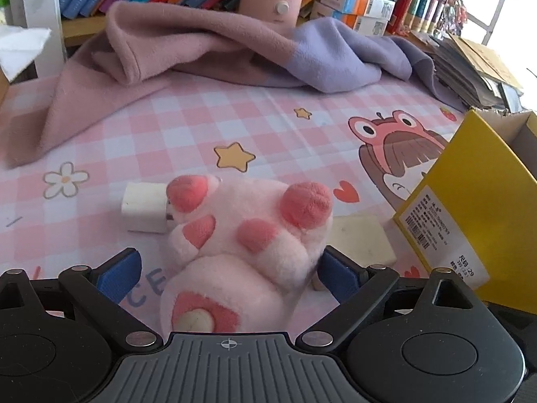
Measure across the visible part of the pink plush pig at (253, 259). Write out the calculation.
Real size ≈ 6.3 cm
Edge pixels: (169, 254), (317, 263)
Size in pixels = √((317 - 169)² + (263 - 254)²) = 148 px
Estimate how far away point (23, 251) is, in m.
0.166
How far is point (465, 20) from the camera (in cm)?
47.8
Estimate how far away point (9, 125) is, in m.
0.243
